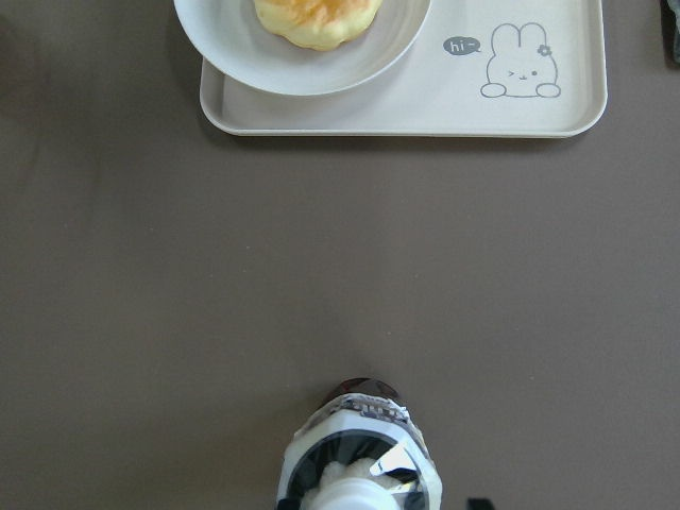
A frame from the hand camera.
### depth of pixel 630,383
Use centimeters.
33.9

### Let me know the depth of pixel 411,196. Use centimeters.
37.2

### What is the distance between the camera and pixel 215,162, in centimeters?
38.7

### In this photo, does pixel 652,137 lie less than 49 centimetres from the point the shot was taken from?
yep

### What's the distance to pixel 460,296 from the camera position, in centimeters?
35.7

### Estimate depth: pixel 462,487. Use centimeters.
33.6

